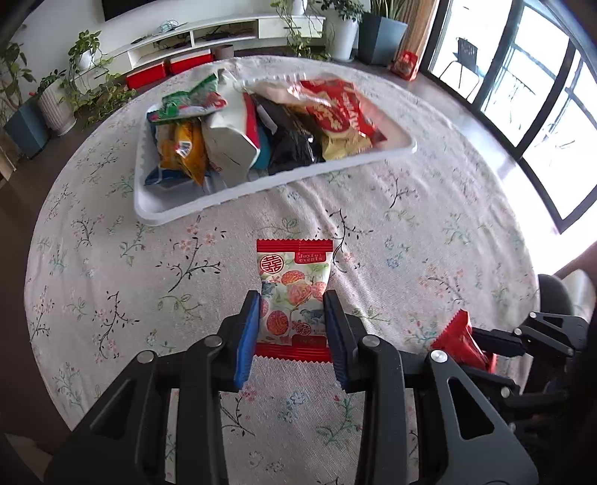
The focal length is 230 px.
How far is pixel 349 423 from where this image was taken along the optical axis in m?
0.11

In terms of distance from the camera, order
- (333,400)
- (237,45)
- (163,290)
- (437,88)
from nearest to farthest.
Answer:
(333,400) < (163,290) < (237,45) < (437,88)

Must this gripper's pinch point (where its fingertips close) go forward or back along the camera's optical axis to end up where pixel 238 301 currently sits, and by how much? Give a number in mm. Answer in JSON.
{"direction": "forward", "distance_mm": 23}

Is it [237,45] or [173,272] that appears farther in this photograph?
[237,45]

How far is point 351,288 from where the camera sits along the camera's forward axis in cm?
16.0

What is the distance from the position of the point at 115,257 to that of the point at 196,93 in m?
0.17

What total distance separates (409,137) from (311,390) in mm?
253

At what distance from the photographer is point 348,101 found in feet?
0.70

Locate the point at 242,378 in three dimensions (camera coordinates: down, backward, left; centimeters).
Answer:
(4.8, -6.7, 1.7)

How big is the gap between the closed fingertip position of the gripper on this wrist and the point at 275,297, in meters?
0.02

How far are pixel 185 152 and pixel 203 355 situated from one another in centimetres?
14.3

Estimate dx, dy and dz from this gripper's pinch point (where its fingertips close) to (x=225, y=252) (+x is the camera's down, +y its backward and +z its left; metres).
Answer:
(-0.025, -0.040, 0.050)

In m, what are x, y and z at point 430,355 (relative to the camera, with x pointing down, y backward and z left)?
(0.041, -0.063, -0.049)

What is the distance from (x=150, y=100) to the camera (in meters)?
0.29

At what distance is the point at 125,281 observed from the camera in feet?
0.50

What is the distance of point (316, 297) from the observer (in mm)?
114

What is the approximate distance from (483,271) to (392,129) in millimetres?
184

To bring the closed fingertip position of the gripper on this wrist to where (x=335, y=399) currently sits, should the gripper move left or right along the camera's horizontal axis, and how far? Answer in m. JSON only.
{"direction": "right", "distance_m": 0.029}

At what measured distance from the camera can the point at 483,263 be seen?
175 millimetres

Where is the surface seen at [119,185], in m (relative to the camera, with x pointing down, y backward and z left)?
(-0.060, -0.199, 0.190)

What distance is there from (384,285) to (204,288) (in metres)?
0.13

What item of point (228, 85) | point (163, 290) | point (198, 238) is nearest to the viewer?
point (163, 290)

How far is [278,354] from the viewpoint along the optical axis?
0.353 ft

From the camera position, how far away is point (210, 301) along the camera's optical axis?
0.497 feet

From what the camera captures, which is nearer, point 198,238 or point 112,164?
point 198,238

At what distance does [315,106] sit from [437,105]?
1.97m

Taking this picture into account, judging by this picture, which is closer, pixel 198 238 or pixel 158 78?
pixel 198 238
